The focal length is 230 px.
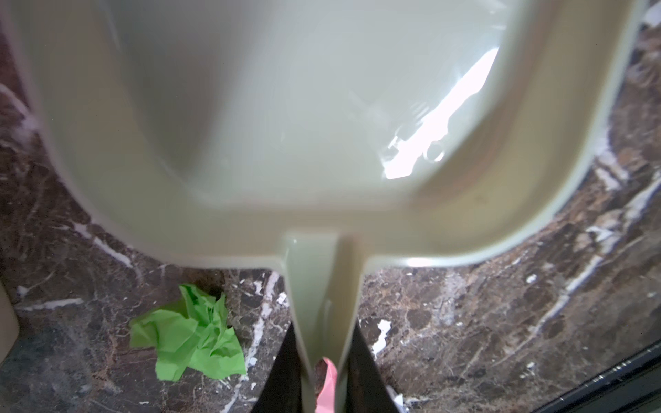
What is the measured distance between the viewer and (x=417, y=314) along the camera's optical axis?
150 millimetres

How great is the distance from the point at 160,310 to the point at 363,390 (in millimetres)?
127

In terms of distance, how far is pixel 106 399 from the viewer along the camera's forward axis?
0.205 meters

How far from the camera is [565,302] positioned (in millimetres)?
141

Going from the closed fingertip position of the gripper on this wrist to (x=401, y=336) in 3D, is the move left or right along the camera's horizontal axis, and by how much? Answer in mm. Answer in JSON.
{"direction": "right", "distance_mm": 54}

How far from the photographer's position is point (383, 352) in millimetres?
164

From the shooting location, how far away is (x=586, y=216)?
121mm

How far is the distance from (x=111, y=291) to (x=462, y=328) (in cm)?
23.8

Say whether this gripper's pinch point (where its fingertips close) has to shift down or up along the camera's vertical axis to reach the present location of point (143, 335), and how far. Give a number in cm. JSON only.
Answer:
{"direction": "down", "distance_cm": 1.9}

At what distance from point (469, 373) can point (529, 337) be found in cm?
4.7

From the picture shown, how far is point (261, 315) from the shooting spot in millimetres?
158

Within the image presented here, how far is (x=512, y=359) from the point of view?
160 mm

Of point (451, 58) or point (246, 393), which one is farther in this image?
point (246, 393)

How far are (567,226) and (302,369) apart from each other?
5.91 inches

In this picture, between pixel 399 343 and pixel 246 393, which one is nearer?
pixel 399 343

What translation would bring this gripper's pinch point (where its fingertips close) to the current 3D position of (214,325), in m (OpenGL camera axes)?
(-0.068, -0.023, -0.052)

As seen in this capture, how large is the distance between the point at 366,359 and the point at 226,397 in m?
0.189

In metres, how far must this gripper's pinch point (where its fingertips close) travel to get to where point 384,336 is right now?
0.085

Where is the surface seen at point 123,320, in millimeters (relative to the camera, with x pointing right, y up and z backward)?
(-145, -82, -167)

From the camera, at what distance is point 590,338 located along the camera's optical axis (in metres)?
0.149

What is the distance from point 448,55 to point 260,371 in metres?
0.215

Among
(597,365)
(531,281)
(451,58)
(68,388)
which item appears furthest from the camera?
(68,388)

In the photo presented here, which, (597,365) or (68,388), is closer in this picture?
(597,365)

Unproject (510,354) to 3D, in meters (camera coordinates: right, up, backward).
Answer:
(0.128, -0.099, -0.158)

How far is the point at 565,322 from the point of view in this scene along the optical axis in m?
0.146

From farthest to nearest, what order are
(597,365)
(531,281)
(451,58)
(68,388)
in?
1. (68,388)
2. (597,365)
3. (531,281)
4. (451,58)

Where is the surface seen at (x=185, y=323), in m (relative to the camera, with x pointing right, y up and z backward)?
(-0.079, -0.066, -0.132)
